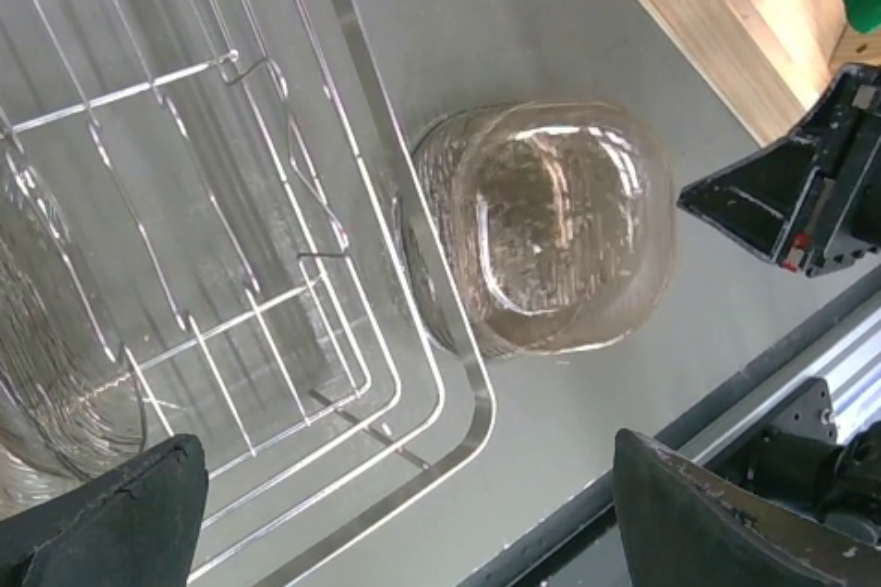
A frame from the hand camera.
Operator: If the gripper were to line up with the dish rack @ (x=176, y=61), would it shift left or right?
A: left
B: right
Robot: A
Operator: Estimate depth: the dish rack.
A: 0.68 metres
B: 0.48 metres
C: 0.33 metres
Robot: C
